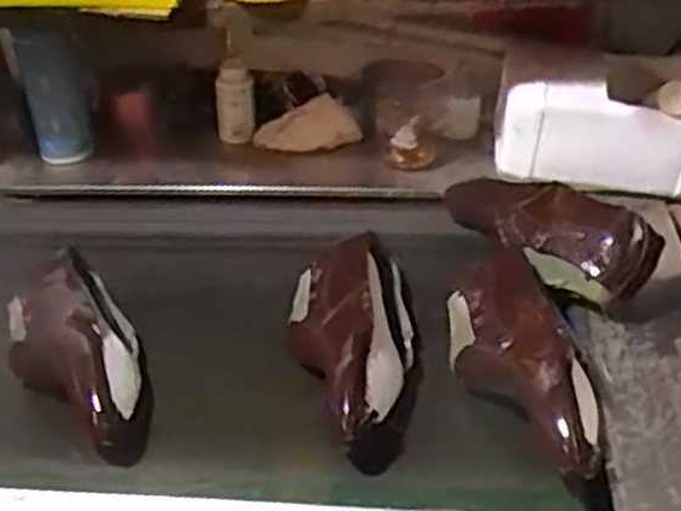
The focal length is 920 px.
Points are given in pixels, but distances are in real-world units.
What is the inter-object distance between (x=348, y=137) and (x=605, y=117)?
1.023 feet

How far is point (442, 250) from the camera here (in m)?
1.018

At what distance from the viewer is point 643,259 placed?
0.879 m

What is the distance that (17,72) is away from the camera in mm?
1057

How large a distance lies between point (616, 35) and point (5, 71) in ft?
2.520

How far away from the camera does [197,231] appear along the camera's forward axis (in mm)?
1064

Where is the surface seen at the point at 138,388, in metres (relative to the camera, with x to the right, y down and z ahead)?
(-0.188, 0.124, 0.847)

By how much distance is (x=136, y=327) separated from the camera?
0.944m

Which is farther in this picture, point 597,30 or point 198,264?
point 597,30

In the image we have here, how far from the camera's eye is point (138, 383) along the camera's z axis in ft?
2.794

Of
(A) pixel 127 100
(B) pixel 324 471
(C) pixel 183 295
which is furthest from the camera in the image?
(A) pixel 127 100

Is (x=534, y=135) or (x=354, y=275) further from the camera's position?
(x=534, y=135)

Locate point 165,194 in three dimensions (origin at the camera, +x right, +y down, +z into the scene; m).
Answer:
(-0.210, -0.073, 1.096)

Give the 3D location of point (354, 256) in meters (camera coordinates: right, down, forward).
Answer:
(0.014, 0.001, 0.895)

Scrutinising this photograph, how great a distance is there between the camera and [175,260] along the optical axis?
3.408ft

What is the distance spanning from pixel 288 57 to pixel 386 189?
25.7 cm

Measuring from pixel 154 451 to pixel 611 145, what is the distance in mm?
617

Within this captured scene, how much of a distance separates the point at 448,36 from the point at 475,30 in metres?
0.035

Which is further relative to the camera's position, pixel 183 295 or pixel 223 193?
pixel 223 193

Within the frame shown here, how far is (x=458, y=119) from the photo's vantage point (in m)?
1.173

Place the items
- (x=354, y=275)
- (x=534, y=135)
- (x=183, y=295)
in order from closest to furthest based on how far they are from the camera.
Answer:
(x=354, y=275) → (x=183, y=295) → (x=534, y=135)

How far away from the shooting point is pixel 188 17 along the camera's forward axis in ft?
2.954

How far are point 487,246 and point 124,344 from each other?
0.402 m
